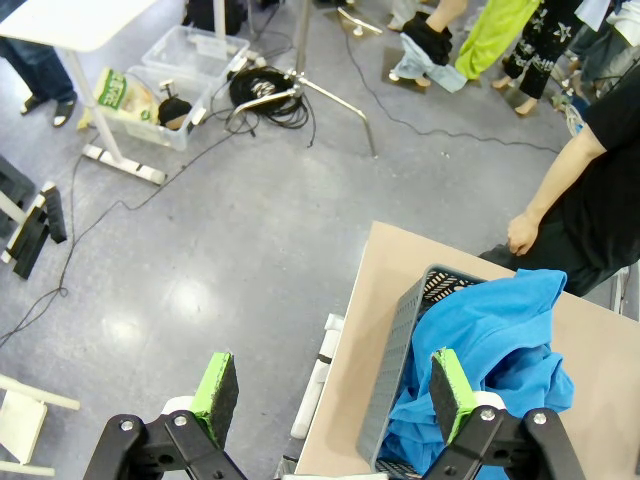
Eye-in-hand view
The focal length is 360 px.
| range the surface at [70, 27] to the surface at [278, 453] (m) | 1.62 |
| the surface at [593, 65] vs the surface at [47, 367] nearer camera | surface at [47, 367] |
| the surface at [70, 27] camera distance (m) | 0.76 |
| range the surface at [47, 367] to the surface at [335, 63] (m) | 2.20 |
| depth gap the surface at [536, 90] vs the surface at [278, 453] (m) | 0.82 |
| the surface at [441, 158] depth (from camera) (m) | 1.84 |
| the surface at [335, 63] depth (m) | 2.01 |
